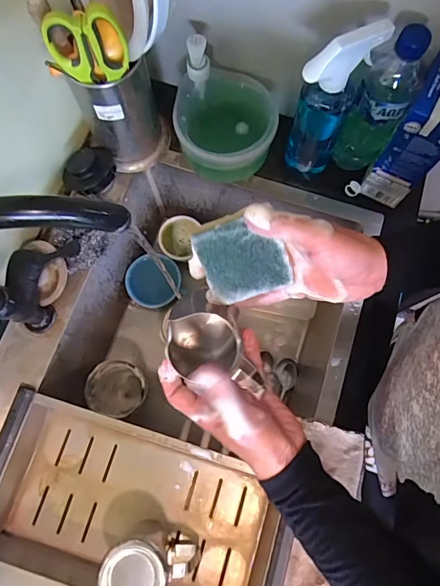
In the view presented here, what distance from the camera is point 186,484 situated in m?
0.57

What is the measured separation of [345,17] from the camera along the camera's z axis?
45.0 cm

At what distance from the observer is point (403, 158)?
0.50m

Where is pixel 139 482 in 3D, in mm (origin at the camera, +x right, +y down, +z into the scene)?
(-107, 251, 569)

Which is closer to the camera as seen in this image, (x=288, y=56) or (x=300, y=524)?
(x=300, y=524)

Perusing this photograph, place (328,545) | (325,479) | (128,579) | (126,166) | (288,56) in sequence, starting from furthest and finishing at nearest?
(126,166), (288,56), (128,579), (325,479), (328,545)

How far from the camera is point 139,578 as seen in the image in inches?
18.22

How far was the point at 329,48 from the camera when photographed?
40.1cm

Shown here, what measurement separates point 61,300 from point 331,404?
1.252 ft

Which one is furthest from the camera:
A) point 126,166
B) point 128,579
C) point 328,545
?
point 126,166

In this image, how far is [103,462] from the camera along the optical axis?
573mm

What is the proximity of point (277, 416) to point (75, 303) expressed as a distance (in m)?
0.32

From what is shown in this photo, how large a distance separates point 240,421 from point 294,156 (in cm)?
40.3

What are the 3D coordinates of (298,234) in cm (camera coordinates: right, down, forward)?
(6.5, -4.9, 33.9)

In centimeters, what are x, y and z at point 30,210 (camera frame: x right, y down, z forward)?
(-12.1, -5.3, 26.6)

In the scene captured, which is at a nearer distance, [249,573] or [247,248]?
[247,248]

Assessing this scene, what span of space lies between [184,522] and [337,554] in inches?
10.72

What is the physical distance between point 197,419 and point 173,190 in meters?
0.42

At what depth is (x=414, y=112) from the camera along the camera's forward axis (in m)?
0.43

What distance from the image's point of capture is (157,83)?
0.65 meters

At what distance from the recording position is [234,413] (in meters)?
0.35

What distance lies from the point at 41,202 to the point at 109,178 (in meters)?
0.33

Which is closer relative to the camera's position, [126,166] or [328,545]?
[328,545]
